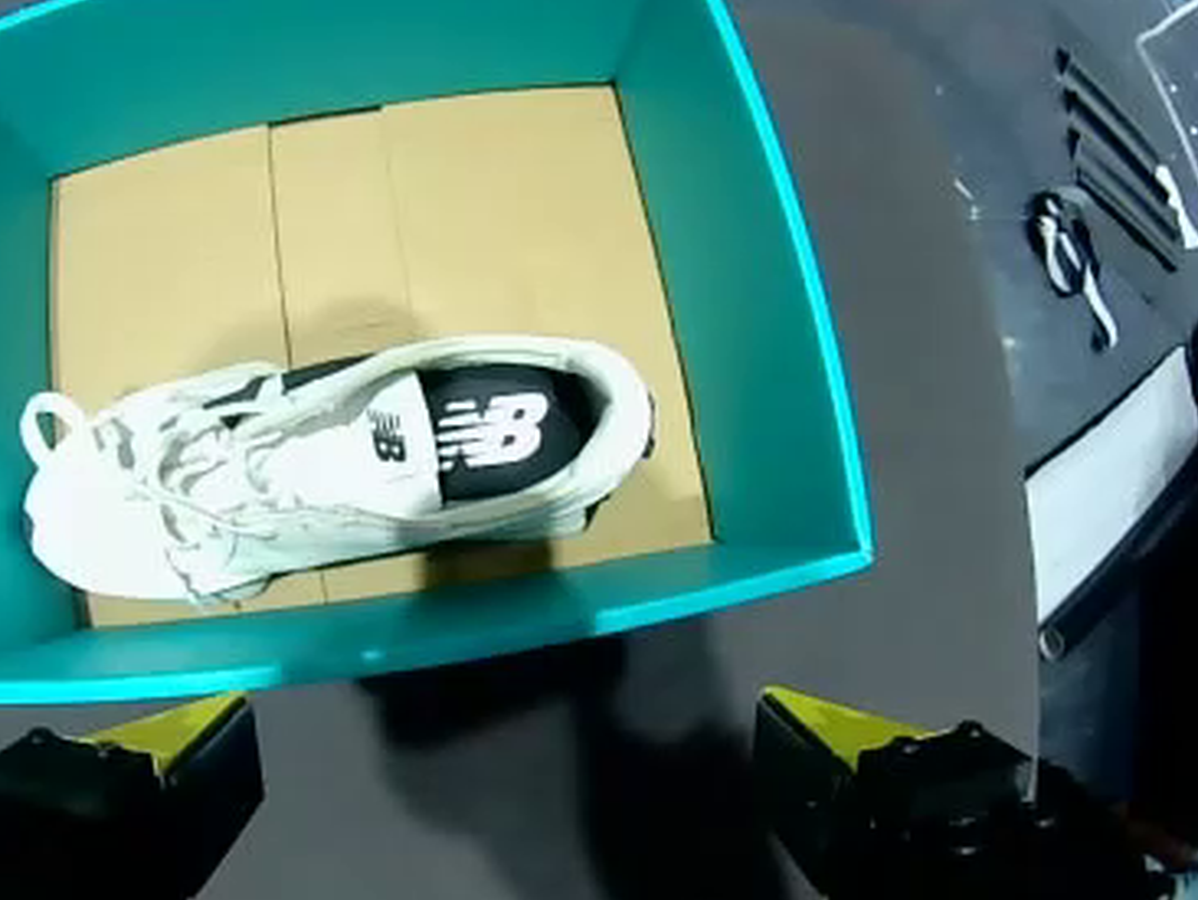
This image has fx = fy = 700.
1. Please check if the white shoe at pixel column 361, row 453's width goes beyond 2 inches.
yes
2. What's the camera's distance to the white shoe at pixel column 361, row 453?
around 10.2 inches
